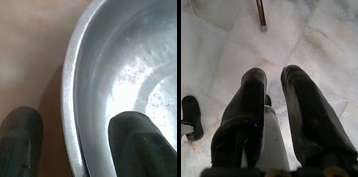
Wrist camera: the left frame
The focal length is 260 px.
Input: depth from camera for the point at (140, 43)
(Unit: cm) Leave out the unit.
Output: 16.2
Input: i need the depth for the point at (165, 32)
(Unit: cm) Leave out the unit.
Output: 17.1
Input: How far into the scene is the point at (24, 149), counting from the camera? (Unit: cm) Leave out the unit.
Output: 6.9
Input: Range to the point at (17, 104)? (Unit: cm) Leave out the unit.
Output: 12.1
Input: I want to know how far the point at (142, 89) is from the camera. (Unit: cm) Leave out the unit.
Output: 15.3
Input: Which is farther away in this picture, the point at (126, 38) or the point at (143, 149)?
Output: point at (126, 38)
